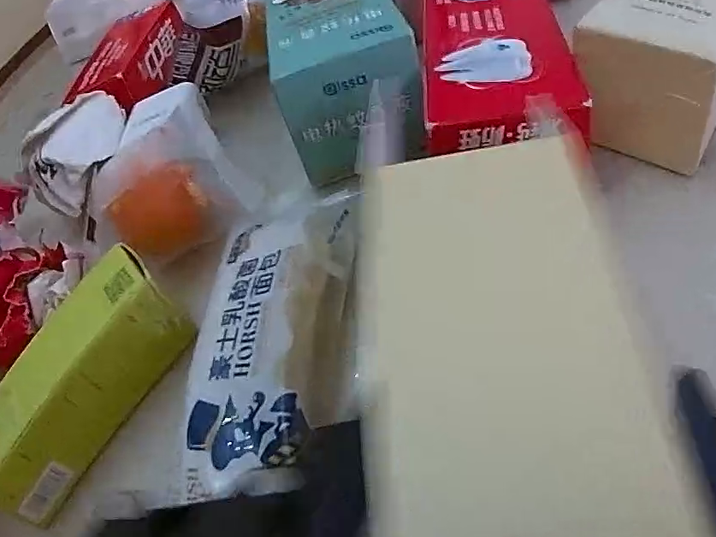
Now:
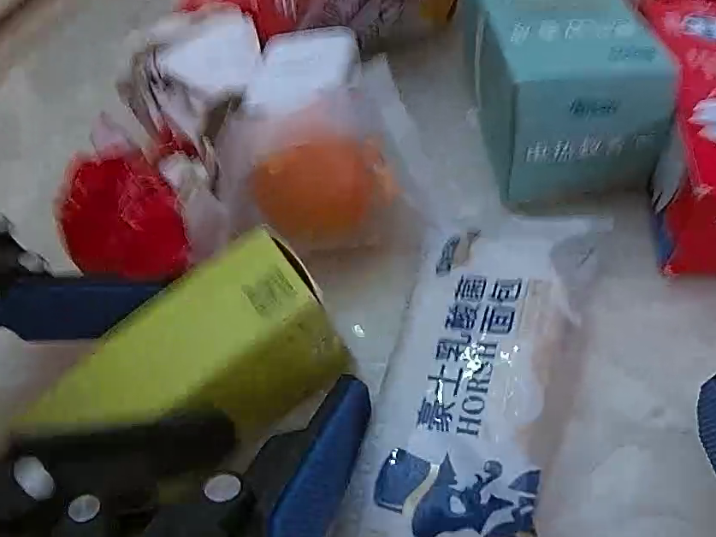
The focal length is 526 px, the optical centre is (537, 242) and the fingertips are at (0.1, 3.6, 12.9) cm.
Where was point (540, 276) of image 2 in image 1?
[293, 243]
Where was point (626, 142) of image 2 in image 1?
[389, 107]
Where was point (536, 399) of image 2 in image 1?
[286, 336]
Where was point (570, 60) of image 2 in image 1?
[319, 51]
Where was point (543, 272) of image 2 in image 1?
[297, 238]
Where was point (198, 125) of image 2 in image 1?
[78, 193]
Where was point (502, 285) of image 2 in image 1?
[268, 257]
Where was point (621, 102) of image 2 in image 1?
[366, 73]
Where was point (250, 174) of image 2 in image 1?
[105, 218]
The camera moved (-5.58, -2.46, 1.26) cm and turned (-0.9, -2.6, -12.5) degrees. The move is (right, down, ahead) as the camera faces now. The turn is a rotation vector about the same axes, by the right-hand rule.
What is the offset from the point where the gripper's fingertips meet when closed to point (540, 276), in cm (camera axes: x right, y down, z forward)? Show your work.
Match in image 1: (293, 243)
Lens distortion: too large to triangulate
Depth by eye ≈ 12.5 cm
Right of the camera = (x − centre x) × depth / focal length = (540 − 537) × 12.5 / 526 = 0.1 cm
Down from the camera = (y − centre y) × depth / focal length = (276 − 242) × 12.5 / 526 = 0.8 cm
Offset = (right, down, depth) − fingertips = (0.1, 0.8, 12.5) − (0.1, 3.6, 12.9) = (0.0, -2.8, -0.4) cm
Between the fingers? no
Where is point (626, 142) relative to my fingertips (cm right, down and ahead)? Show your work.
Match in image 1: (389, 107)
Lens distortion: small
Corrected for the turn = (389, 107) rotated by (0.9, 2.6, 12.5) degrees = (447, 74)
Parallax in x = 447 − 626 = -179 px
Pixels from centre = 447 − 537 = -90 px
Depth = (focal length × move right − pixels from centre × move ahead) / parallax = (526 × (-5.58) − (-90) × 1.26) / (-179) = (-2935.08 − (-113.4)) / (-179) = -2821.68 / (-179) = 15.8 cm
Right of the camera = (x − centre x) × depth / focal length = (626 − 537) × 15.8 / 526 = 2.7 cm
Down from the camera = (y − centre y) × depth / focal length = (142 − 242) × 15.8 / 526 = -3.0 cm
Offset = (right, down, depth) − fingertips = (2.7, -3.0, 15.8) − (0.1, 3.6, 12.9) = (2.6, -6.6, 2.9) cm
Between the fingers? no
